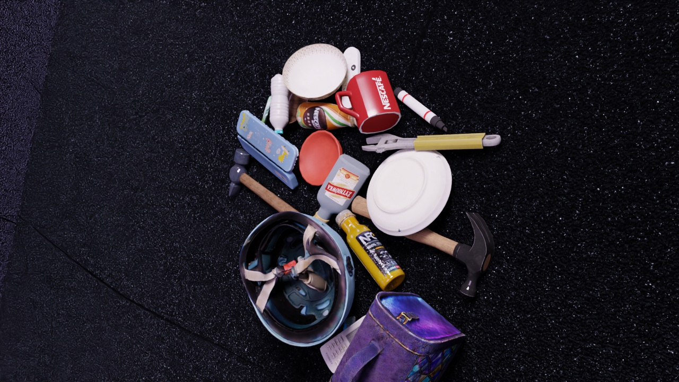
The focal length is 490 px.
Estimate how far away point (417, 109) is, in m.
0.926
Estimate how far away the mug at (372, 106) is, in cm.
96.3
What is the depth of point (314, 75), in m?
1.040
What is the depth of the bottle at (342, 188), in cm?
102.4
